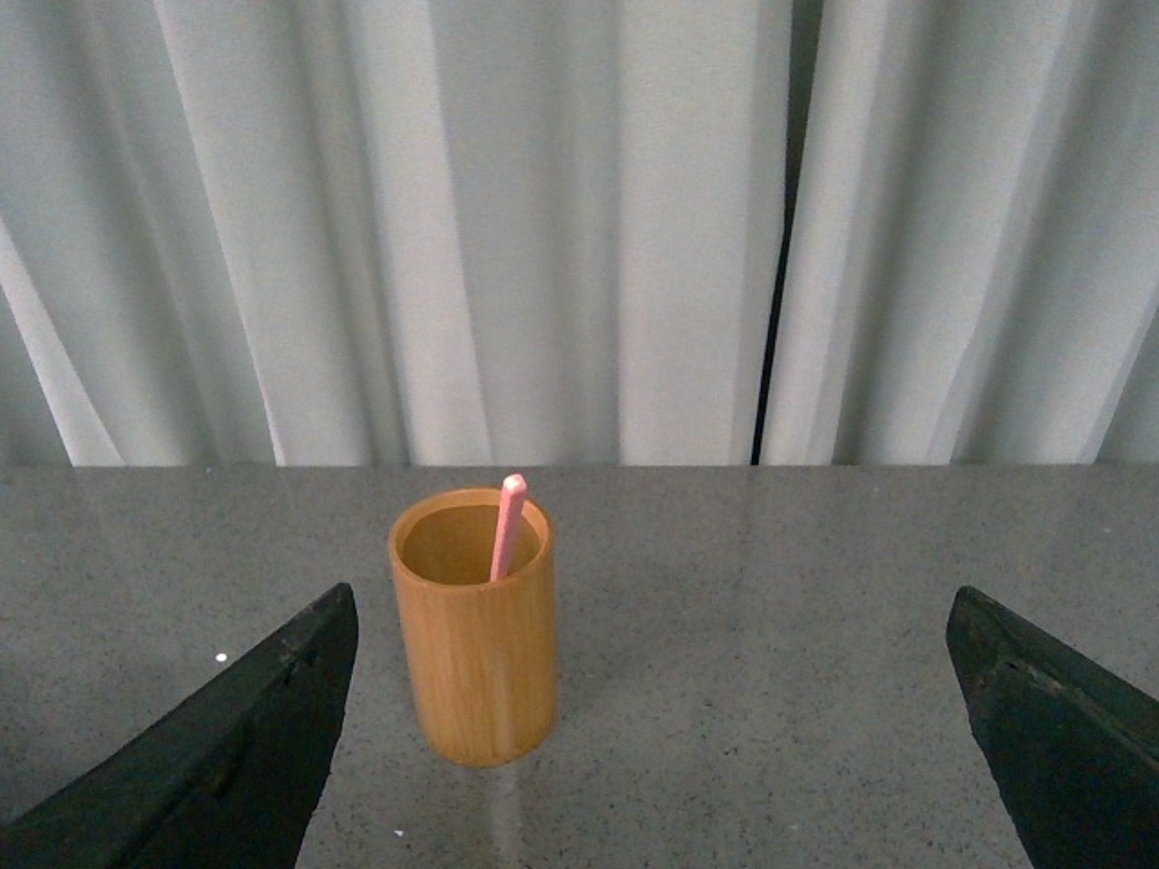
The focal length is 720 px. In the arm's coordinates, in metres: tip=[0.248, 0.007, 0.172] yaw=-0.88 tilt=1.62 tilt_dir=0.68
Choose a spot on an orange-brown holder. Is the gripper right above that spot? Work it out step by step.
Orange-brown holder: at (477, 634)
Spot straight below the gripper: below the image
Offset right in the image ≈ -0.061 m
Offset up in the image ≈ 0.183 m
Image right, in the arm's axes = (cos(yaw), sin(yaw)) = (cos(-0.88), sin(-0.88)) = (0.637, -0.771)
Image up, in the arm's axes = (-sin(yaw), cos(yaw)) = (0.771, 0.637)
Move = offset right × image right + offset up × image up = -0.061 × (0.637, -0.771) + 0.183 × (0.771, 0.637) = (0.102, 0.164) m
Target = tip + move = (0.248, 0.007) + (0.102, 0.164) = (0.350, 0.171) m
Distance to move = √(0.102² + 0.164²) = 0.193 m
Lined up (within 0.02 m)? 0.193 ≥ 0.02, so no
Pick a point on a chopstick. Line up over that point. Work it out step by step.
Chopstick: at (506, 524)
Spot straight below the gripper: below the image
Offset right in the image ≈ -0.040 m
Offset up in the image ≈ 0.162 m
Image right, in the arm's axes = (cos(yaw), sin(yaw)) = (cos(-0.88), sin(-0.88)) = (0.637, -0.771)
Image up, in the arm's axes = (-sin(yaw), cos(yaw)) = (0.771, 0.637)
Move = offset right × image right + offset up × image up = -0.040 × (0.637, -0.771) + 0.162 × (0.771, 0.637) = (0.099, 0.134) m
Target = tip + move = (0.248, 0.007) + (0.099, 0.134) = (0.347, 0.141) m
Distance to move = √(0.099² + 0.134²) = 0.167 m
Lined up before the move (within 0.02 m)? 0.167 ≥ 0.02, so no
